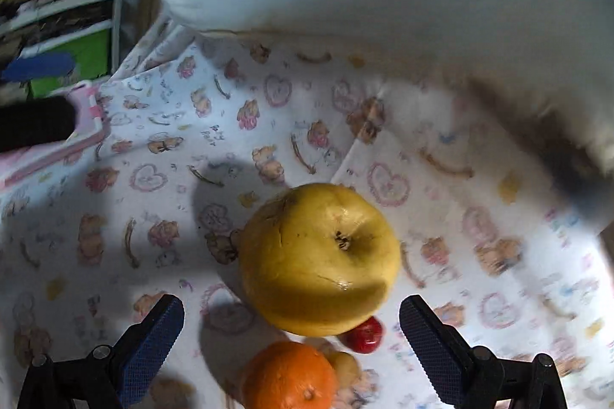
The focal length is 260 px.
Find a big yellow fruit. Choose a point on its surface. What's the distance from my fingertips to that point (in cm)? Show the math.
Where the fingertips would meet: pixel (294, 293), depth ≈ 12.9 cm
Big yellow fruit: pixel (319, 253), depth ≈ 11.2 cm
Ahead = object depth − fingertip depth = 11.2 − 12.9 = -1.7 cm
Right of the fingertips ≈ 1.0 cm
Down from the fingertips ≈ -2.3 cm
Distance = √(ahead² + right² + down²) = √((-1.7)² + 1.0² + (-2.3)²) = 3.0 cm
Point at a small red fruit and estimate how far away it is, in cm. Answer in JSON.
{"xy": [364, 338], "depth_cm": 14.8}
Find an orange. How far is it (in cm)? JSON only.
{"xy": [288, 390], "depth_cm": 9.8}
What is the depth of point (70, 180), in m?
0.17
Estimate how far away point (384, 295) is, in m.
0.12
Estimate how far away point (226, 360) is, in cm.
13.3
